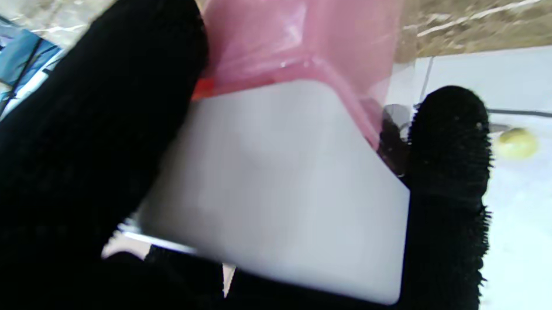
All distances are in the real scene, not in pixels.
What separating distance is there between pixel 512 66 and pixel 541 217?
8.60 inches

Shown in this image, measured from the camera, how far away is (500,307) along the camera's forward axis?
0.374 meters

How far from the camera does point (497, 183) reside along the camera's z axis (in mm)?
434

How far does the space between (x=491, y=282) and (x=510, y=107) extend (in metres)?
0.238

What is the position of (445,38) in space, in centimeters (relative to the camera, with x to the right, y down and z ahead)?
(19.3, -13.4, 38.0)

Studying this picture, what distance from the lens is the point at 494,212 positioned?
41.9cm

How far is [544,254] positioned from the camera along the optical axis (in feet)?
1.240

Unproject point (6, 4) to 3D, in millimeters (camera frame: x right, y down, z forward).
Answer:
(-537, -298, 571)

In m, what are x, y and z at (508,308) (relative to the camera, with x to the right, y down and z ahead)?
(0.248, 0.165, 0.371)

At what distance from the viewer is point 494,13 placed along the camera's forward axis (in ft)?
1.071

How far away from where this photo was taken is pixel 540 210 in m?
0.399

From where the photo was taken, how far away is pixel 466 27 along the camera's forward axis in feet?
1.164

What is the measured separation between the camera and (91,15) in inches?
20.71

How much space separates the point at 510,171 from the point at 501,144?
0.134ft

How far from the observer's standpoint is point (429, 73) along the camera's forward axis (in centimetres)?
50.9
